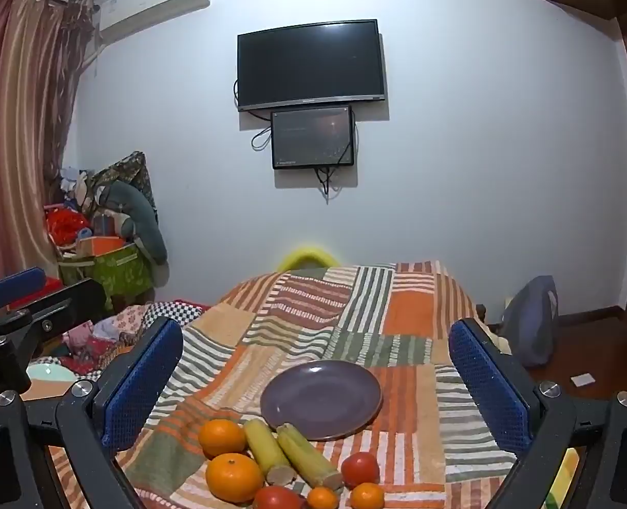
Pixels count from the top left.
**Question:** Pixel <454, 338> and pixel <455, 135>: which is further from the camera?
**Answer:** Pixel <455, 135>.

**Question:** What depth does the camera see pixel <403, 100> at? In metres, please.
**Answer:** 1.4 m.

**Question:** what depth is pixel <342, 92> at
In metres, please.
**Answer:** 1.3 m.

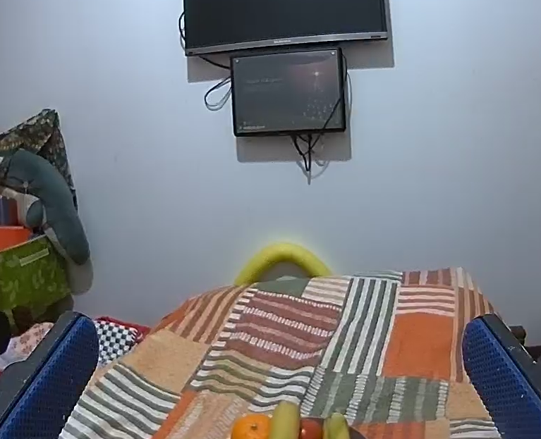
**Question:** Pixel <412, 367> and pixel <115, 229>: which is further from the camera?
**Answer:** Pixel <115, 229>.

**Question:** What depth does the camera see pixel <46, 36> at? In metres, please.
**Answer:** 1.6 m.

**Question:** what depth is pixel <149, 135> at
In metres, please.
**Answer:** 1.6 m.

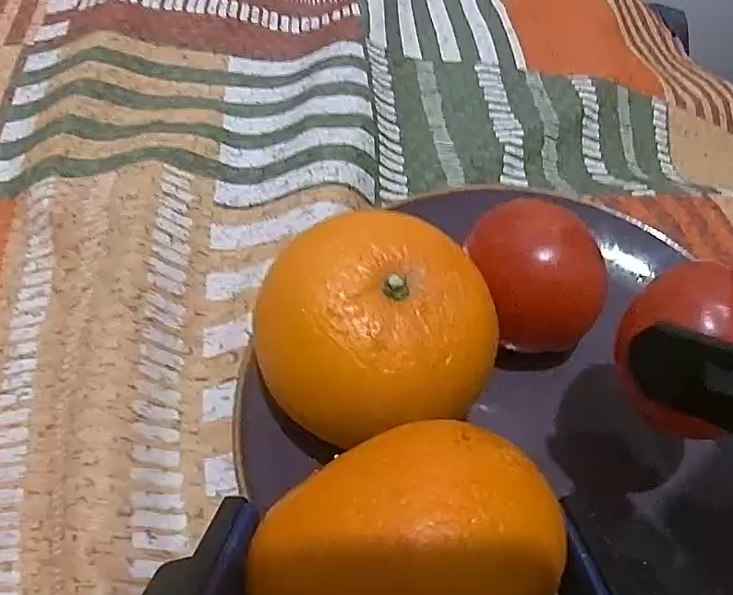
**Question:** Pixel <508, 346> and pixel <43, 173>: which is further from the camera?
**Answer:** Pixel <43, 173>.

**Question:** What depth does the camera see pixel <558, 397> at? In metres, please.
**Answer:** 0.2 m.

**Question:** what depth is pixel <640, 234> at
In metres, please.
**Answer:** 0.2 m.

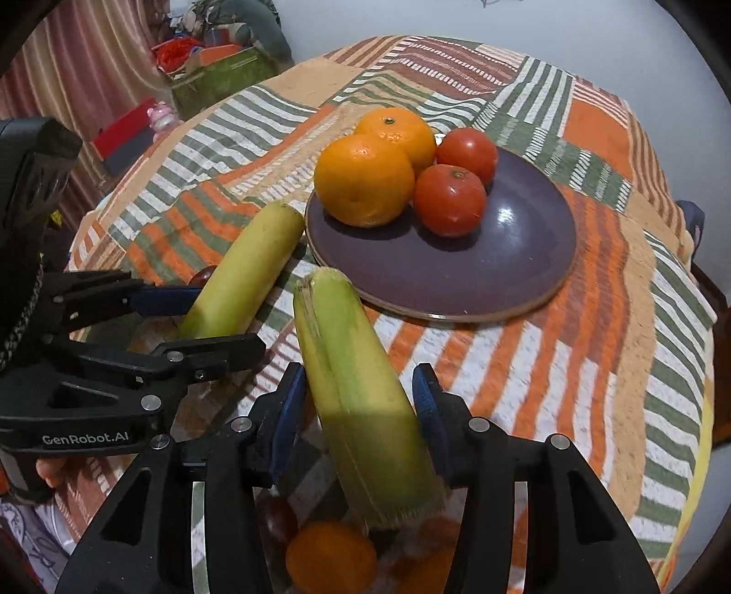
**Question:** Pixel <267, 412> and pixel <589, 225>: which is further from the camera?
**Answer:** Pixel <589, 225>.

